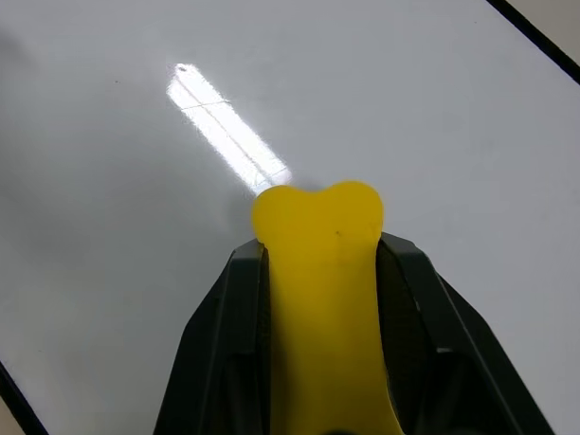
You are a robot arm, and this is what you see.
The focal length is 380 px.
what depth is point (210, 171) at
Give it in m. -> about 0.12 m
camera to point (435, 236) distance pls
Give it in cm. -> about 12 cm
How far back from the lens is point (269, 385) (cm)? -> about 7 cm
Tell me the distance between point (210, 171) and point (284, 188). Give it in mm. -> about 40 mm
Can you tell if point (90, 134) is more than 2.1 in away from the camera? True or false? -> true
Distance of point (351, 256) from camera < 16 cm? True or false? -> true
